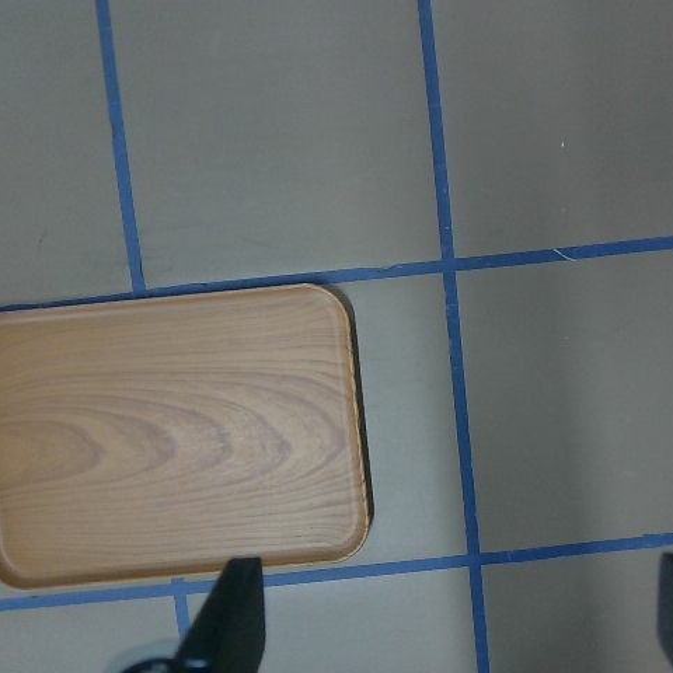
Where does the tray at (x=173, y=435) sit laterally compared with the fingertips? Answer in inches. 7.9 in left
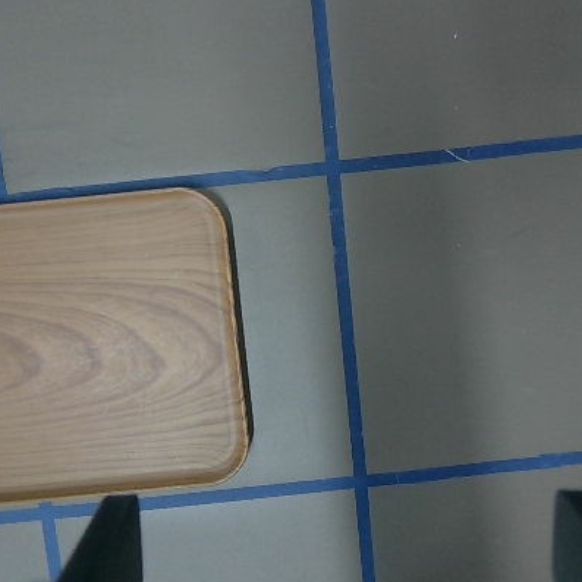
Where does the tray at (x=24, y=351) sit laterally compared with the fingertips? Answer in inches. 8.4 in left
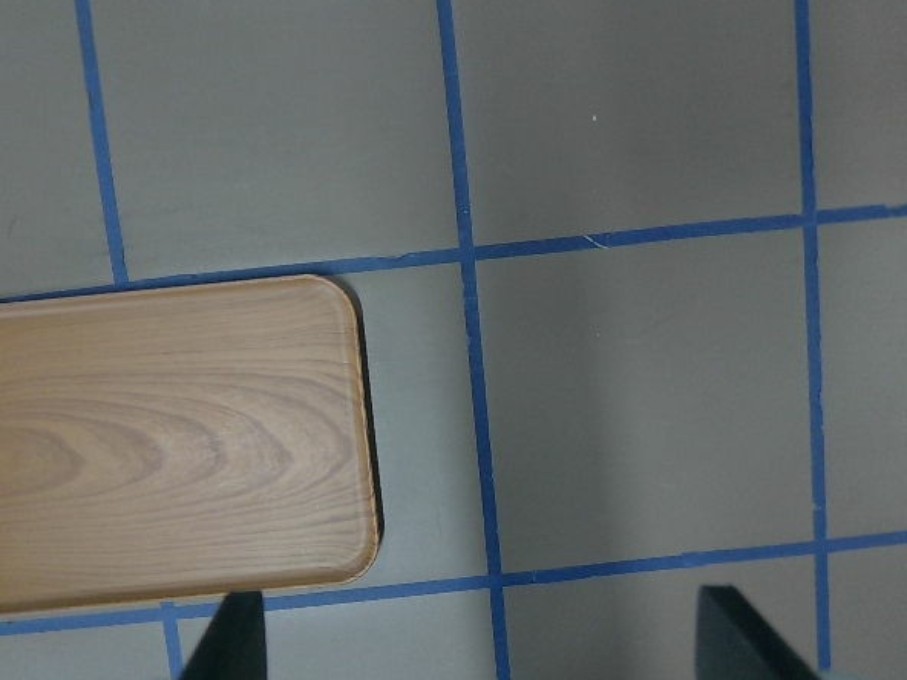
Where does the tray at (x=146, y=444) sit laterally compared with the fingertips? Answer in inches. 8.4 in left
